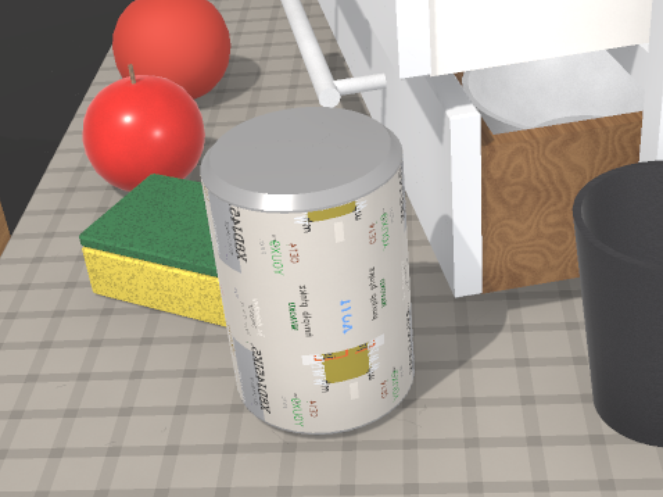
| viewer distance to the cup at column 662, row 314 | 369 mm |
| pixel column 602, row 301 distance from viewpoint | 385 mm |
| range to pixel column 637, row 65 | 429 mm |
| the can at column 312, row 267 vs pixel column 512, row 196 closest | the can at column 312, row 267 |
| pixel column 617, row 110 rearward offset from pixel column 659, row 496 | 191 mm |
| range to pixel column 655, row 460 | 406 mm |
| the can at column 312, row 267 / the cup at column 662, row 314 distance | 119 mm |
